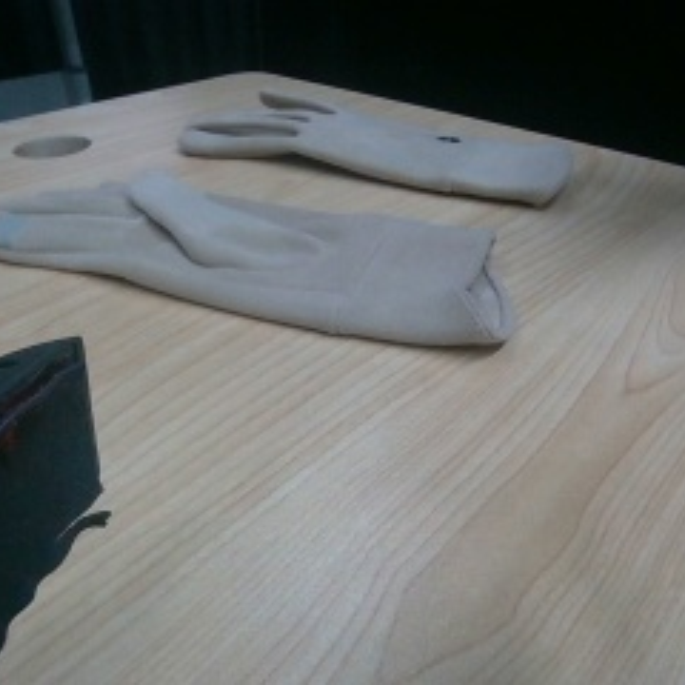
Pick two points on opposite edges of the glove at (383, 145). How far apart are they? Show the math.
Real size ~ 23.4 cm
Opposite edges: (200, 119), (568, 173)
Size in the image = sqrt((568 - 200)**2 + (173 - 119)**2) = 372 px
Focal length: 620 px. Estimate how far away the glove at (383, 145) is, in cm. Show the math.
Distance = focal length * real size / size in the image = 620 * 23.4 / 372 = 39.0 cm
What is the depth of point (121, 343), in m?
0.228
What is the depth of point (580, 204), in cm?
33.5
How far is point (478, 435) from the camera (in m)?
0.189
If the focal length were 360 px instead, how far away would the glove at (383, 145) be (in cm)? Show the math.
Distance = focal length * real size / size in the image = 360 * 23.4 / 372 = 22.6 cm
